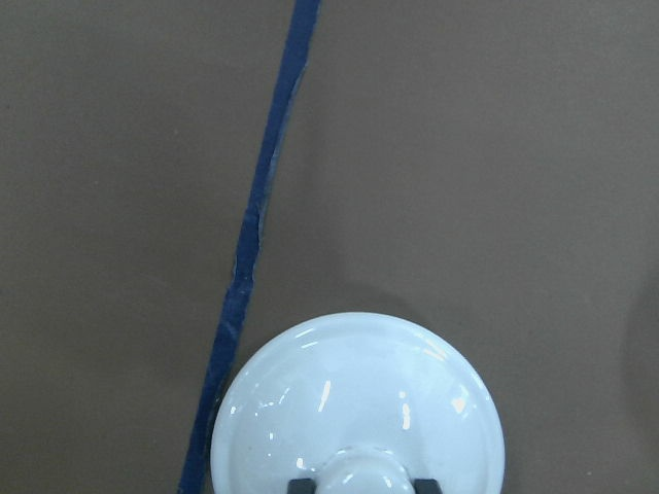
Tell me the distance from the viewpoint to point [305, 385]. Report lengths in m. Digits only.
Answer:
0.171
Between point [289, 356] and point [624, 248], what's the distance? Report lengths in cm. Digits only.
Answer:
14.2
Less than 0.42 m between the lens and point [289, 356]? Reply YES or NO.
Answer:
YES
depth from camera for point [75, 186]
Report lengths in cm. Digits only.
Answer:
18.1
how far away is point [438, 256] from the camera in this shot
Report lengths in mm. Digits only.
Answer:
190
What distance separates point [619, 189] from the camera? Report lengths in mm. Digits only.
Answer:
194
